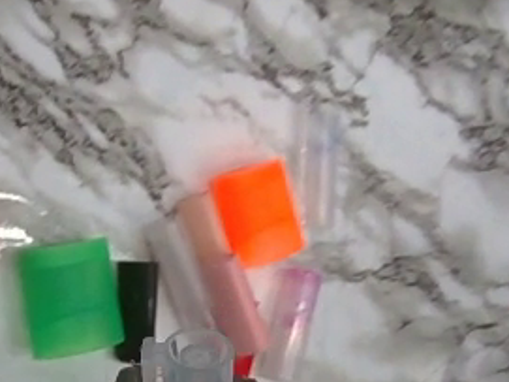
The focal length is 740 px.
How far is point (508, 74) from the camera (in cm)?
31.9
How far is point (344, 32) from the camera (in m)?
0.265
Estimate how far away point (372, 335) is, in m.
0.283
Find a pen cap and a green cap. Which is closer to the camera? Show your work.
Pen cap: at (297, 283), depth: about 25.1 cm
Green cap: at (68, 281), depth: about 19.9 cm
Depths: 19.9 < 25.1
Closer to the camera: green cap
